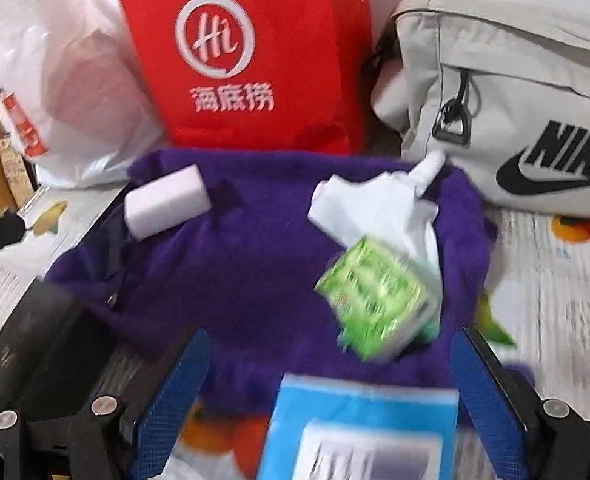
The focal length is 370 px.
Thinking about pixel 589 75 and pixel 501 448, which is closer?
pixel 501 448

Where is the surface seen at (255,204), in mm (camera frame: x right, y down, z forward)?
(-38, -34, 360)

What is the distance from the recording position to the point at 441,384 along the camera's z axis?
0.18 m

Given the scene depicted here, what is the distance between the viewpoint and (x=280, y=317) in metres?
0.27

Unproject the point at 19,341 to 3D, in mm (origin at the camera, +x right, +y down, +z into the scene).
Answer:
(-210, 77, 218)

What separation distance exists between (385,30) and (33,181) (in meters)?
0.85

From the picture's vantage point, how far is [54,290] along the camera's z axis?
24.7 centimetres

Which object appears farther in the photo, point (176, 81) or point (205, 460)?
point (176, 81)

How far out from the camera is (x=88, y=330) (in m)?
0.25

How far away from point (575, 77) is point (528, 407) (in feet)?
0.91

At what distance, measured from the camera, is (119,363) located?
267mm

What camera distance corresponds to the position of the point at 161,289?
30.4 centimetres

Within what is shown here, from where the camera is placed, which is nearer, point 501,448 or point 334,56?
point 501,448

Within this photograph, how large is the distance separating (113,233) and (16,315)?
125 mm

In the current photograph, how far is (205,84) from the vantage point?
344 millimetres

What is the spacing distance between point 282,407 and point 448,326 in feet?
0.36

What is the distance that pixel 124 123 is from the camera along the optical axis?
0.40m
